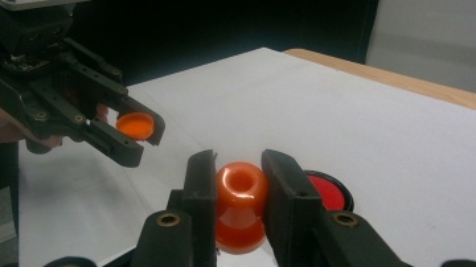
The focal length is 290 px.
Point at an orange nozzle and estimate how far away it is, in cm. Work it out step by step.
Location: (135, 122)
Endpoints: (117, 126), (152, 126)
Apparent size = 152 - 117 = 35 px
True size ≈ 2.5 cm
Depth = focal length · true size / apparent size = 290 · 2.5 / 35 = 20.7 cm
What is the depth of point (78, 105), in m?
0.25
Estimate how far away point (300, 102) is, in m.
0.41
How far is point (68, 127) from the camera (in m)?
0.19
